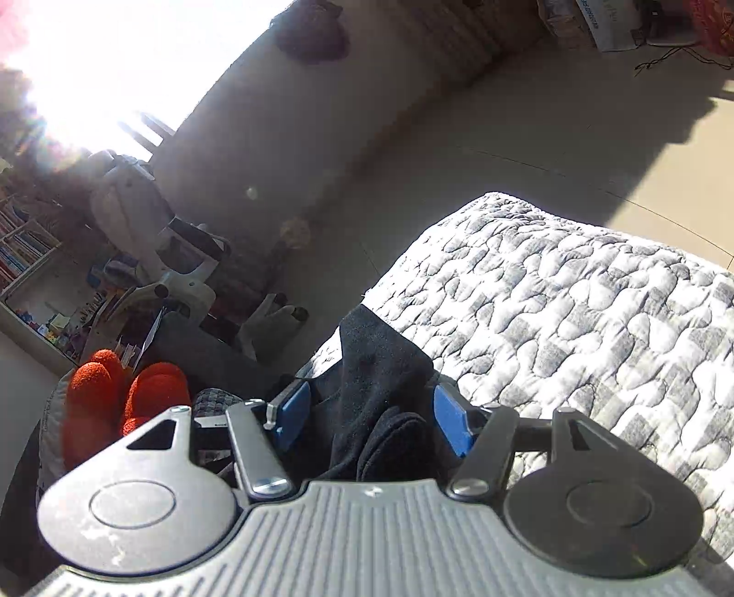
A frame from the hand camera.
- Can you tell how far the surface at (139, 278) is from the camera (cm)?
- Estimated at 101.4 centimetres.
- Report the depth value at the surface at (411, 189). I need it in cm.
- Estimated at 138.9 centimetres.
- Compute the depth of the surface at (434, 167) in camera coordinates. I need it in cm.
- Roughly 136.0 centimetres from the viewpoint.
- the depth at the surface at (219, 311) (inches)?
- Close to 72.0 inches.
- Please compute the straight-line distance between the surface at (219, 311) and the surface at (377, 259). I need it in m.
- About 1.079 metres.
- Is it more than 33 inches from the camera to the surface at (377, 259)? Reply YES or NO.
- YES
